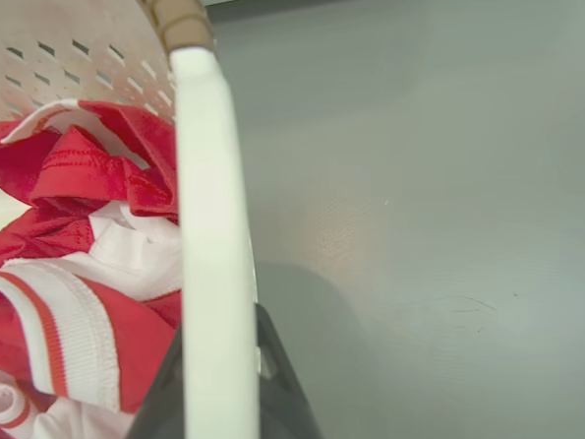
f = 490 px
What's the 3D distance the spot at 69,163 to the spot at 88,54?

3.8 centimeters.

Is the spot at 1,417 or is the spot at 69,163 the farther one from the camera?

The spot at 69,163.

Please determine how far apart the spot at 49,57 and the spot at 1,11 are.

2.0 centimeters.

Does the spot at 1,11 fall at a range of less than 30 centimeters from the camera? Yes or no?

Yes.

